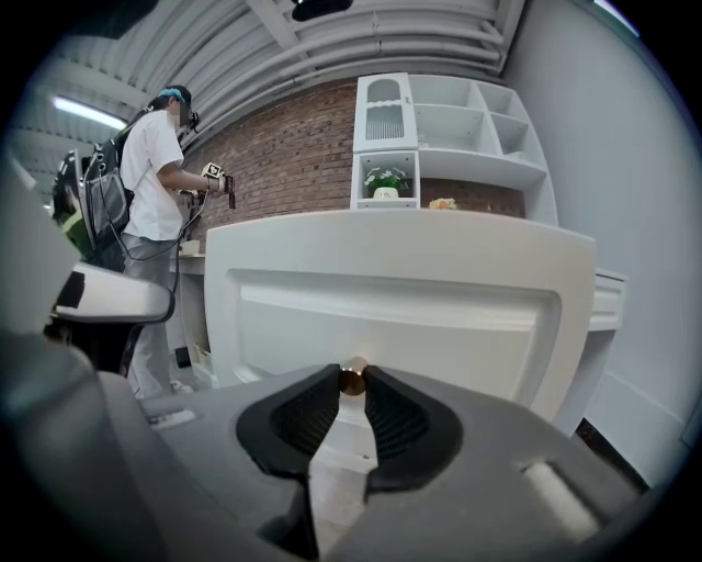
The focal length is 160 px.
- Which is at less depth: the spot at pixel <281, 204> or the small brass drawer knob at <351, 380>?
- The small brass drawer knob at <351, 380> is the nearer one.
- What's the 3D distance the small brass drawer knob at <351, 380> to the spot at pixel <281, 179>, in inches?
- roughly 57.9 inches
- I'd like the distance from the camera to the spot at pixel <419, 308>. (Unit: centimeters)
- Estimated at 10.5 centimeters.
